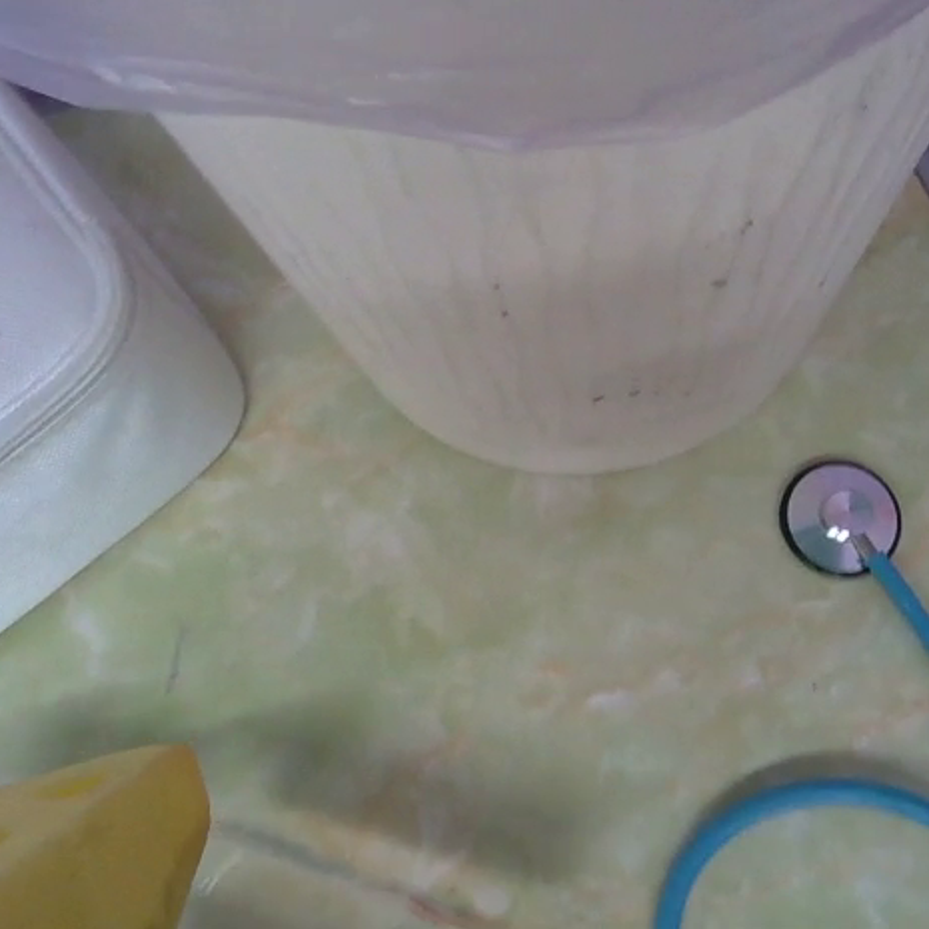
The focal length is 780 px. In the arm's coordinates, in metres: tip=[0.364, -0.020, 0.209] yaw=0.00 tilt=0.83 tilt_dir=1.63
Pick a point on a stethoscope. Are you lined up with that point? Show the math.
Stethoscope: at (838, 510)
Where the gripper would land if it went straight down: (624, 787)
Offset right in the image: about 0.086 m
Offset up in the image: about 0.097 m
Image right, in the arm's axes = (cos(yaw), sin(yaw)) = (cos(0.00), sin(0.00)) = (1.000, 0.000)
Image up, in the arm's axes = (-sin(yaw), cos(yaw)) = (0.000, 1.000)
Move = offset right * image right + offset up * image up = 0.086 * (1.000, 0.000) + 0.097 * (0.000, 1.000) = (0.086, 0.097) m
Goal = tip + move = (0.364, -0.020) + (0.086, 0.097) = (0.450, 0.077) m
Distance to move = sqrt(0.086^2 + 0.097^2) = 0.130 m
Lined up (within 0.02 m)? 0.130 >= 0.02, so no
